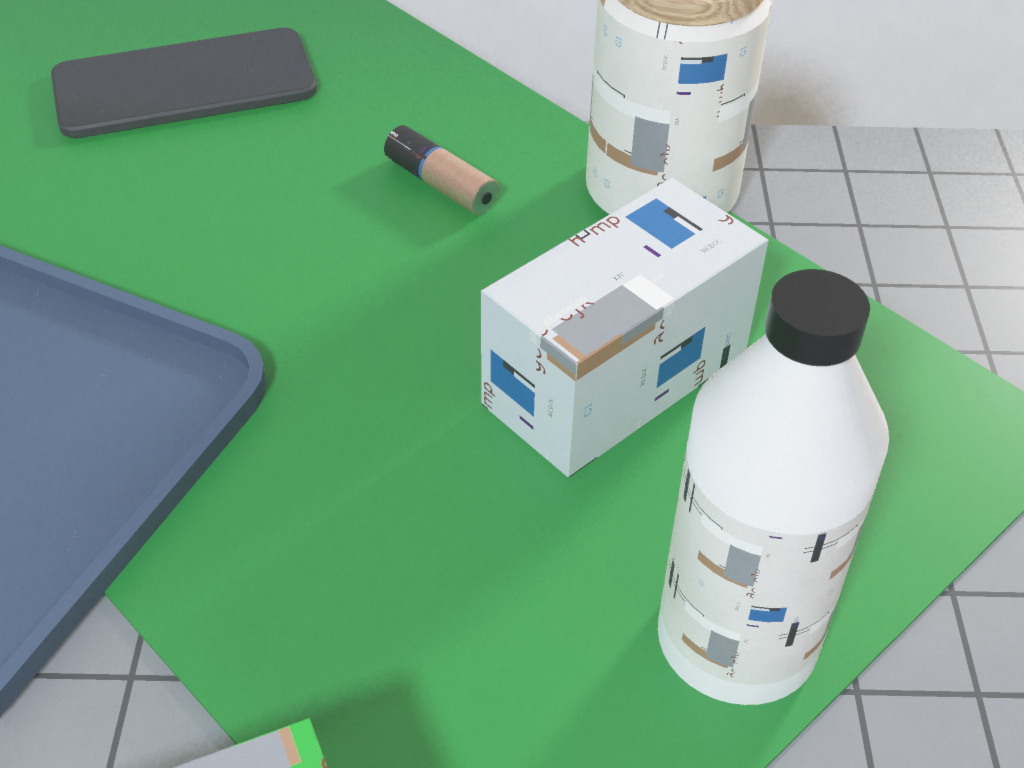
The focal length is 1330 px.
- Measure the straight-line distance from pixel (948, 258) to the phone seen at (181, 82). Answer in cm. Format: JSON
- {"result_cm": 44.9}
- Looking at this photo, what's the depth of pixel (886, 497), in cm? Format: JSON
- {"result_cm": 59.0}
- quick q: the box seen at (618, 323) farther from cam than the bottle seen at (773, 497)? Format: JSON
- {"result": true}
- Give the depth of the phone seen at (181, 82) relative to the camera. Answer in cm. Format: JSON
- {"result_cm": 78.8}
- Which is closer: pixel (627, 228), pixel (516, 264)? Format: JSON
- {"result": "pixel (627, 228)"}
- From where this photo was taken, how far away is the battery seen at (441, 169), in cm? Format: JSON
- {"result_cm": 71.7}
